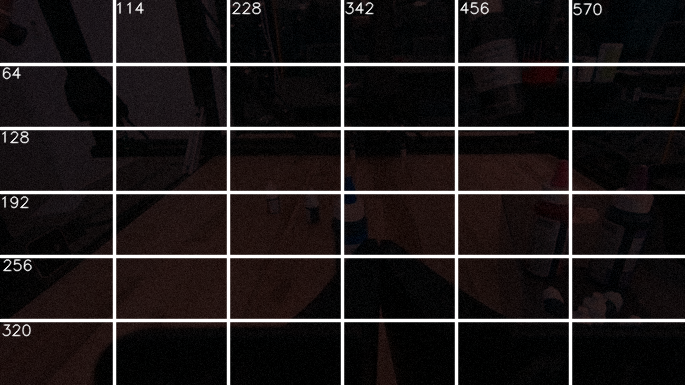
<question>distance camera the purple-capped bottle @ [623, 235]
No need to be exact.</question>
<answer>Around 12 inches.</answer>
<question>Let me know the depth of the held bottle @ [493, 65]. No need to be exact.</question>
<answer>Estimated at 11 inches.</answer>
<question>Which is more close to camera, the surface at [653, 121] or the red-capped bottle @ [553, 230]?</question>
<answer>The red-capped bottle @ [553, 230], it seems.</answer>
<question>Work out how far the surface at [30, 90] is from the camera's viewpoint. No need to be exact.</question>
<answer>93 inches.</answer>
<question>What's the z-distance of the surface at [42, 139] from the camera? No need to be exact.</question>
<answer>The depth is 99 inches.</answer>
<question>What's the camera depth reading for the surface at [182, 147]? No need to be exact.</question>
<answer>Estimated at 30 inches.</answer>
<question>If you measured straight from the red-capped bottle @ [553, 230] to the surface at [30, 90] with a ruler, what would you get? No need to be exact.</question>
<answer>Close to 126 inches.</answer>
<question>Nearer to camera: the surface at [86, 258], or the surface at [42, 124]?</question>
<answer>The nearer one is the surface at [86, 258].</answer>
